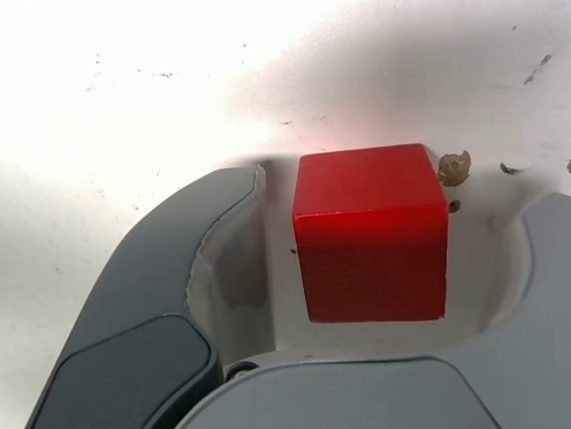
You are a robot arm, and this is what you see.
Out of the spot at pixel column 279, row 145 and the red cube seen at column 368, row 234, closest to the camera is the red cube seen at column 368, row 234.
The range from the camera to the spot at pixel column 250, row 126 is 15 centimeters.
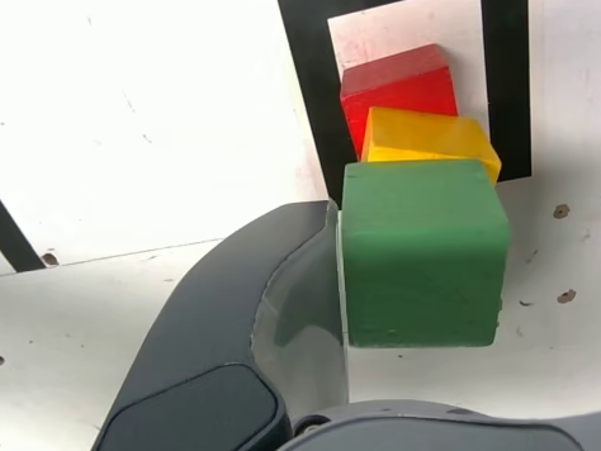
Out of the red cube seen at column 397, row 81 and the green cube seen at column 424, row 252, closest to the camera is the green cube.
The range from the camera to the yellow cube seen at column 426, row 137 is 16 centimeters.
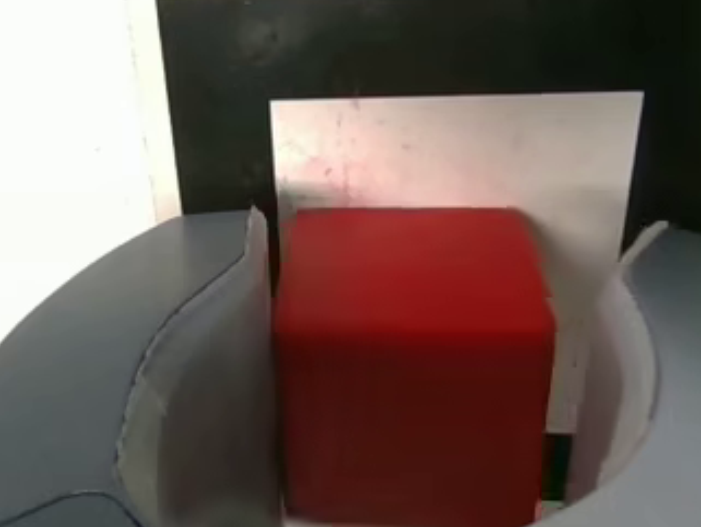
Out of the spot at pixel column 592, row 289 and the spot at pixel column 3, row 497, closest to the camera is the spot at pixel column 3, row 497.
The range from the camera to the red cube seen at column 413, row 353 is 12 centimeters.
